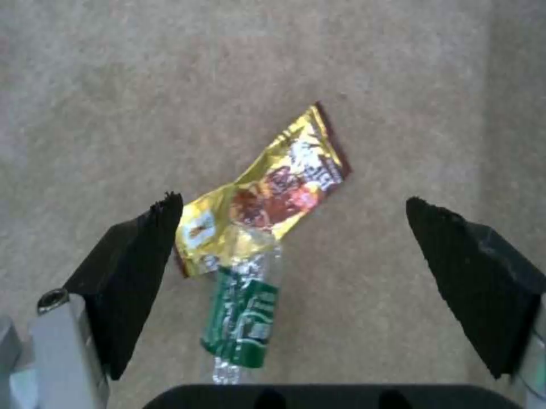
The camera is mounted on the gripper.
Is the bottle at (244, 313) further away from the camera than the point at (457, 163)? No
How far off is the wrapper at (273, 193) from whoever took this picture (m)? 0.307 meters from the camera.
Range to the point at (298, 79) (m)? Roughly 0.353 meters.
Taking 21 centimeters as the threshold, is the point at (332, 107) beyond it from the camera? Yes
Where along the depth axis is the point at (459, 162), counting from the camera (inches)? About 13.8 inches.
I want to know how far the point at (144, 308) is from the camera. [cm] The point at (144, 308) sits about 9.3 centimeters away.
